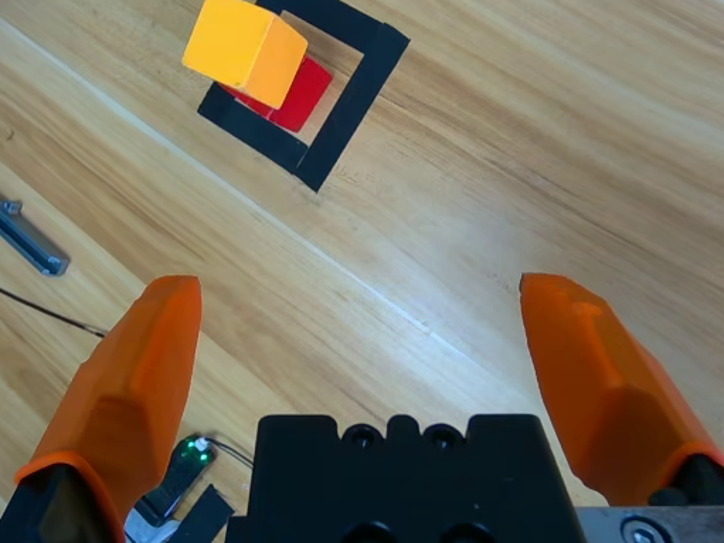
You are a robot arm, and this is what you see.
- Please report the distance between the lens and the surface at (405, 217). Round it.
- 32 centimetres.
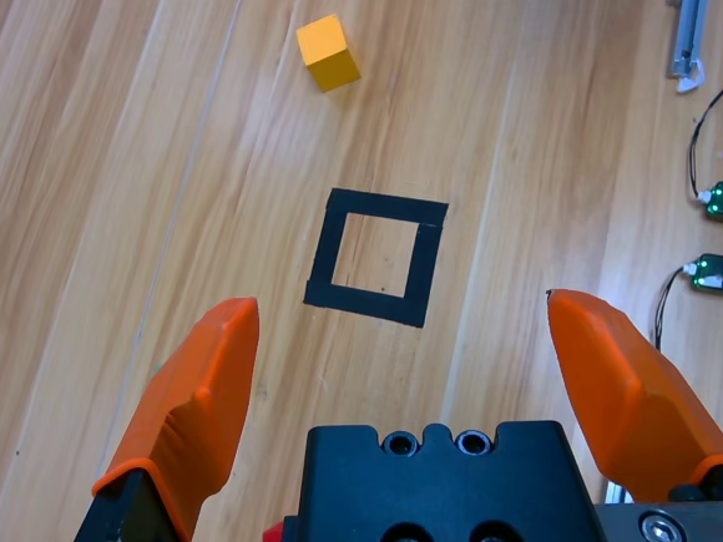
- Please report the distance between the lens and the surface at (335, 487). Round it.
- 7 centimetres.
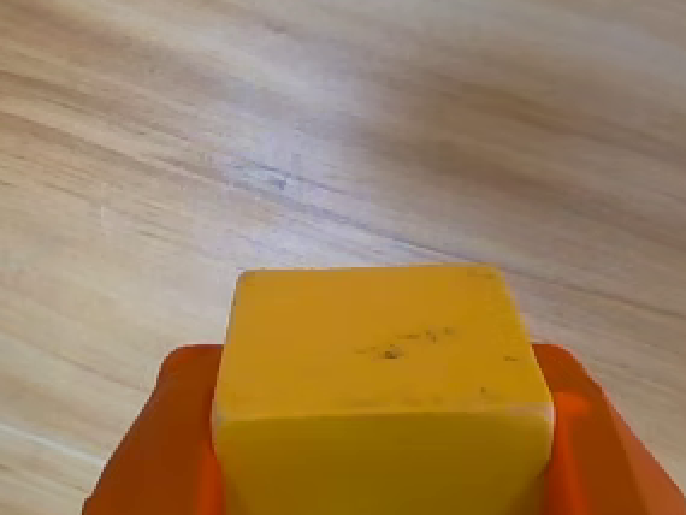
- Please report the distance between the lens and the yellow cube located at (383, 415). Round it.
- 11 centimetres.
